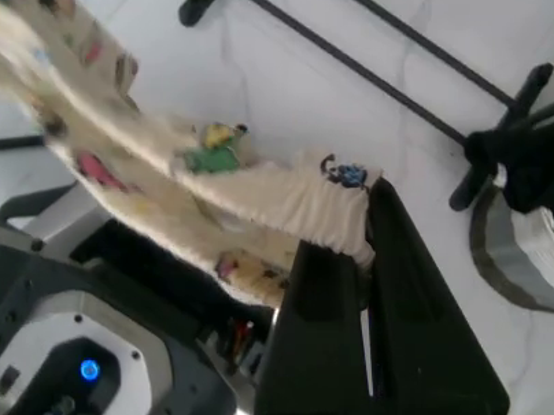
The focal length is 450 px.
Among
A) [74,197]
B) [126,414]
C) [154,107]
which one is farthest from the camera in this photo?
[154,107]

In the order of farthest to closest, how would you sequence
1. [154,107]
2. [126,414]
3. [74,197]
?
[154,107] → [74,197] → [126,414]

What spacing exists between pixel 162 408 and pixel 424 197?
2.344 ft

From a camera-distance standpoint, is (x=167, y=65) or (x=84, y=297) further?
(x=167, y=65)

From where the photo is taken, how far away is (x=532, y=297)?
2.546 feet

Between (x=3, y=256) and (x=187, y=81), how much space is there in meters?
0.636

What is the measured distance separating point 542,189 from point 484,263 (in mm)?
417

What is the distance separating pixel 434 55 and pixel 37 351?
0.935 m

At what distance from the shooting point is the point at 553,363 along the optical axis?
93.0cm

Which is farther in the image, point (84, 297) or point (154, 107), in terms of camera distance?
point (154, 107)

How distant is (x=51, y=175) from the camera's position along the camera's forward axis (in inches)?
36.47

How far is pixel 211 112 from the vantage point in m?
0.950

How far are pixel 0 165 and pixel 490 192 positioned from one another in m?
0.984

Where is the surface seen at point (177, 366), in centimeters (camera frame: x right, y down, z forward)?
(-9.2, 14.8, 42.3)

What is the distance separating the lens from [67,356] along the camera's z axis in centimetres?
41.3

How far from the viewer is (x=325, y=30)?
97.5 cm

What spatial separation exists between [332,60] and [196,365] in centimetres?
75.2

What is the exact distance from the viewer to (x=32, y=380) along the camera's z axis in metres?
0.408

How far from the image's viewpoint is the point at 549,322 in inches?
36.82

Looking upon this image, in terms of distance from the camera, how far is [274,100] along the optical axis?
95.8 centimetres

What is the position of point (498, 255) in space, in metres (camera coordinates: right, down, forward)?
(0.388, 0.084, 0.749)

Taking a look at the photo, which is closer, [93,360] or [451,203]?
[93,360]

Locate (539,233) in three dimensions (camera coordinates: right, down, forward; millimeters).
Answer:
(340, 34, 548)
